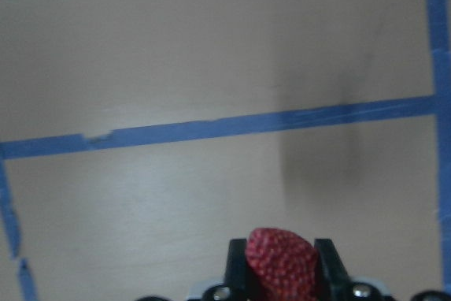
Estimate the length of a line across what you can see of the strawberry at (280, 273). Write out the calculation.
Real size ~ 2.2 cm
Endpoints: (253, 273), (314, 273)
Size in pixels = 314 - 253 = 61 px
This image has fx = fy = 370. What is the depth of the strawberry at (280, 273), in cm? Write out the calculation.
Depth = focal length * real size / size in pixels = 370 * 2.2 / 61 = 13.3 cm
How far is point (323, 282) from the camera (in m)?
0.132
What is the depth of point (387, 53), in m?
0.183
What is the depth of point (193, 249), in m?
0.213
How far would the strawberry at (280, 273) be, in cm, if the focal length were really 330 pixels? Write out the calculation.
Depth = focal length * real size / size in pixels = 330 * 2.2 / 61 = 11.9 cm
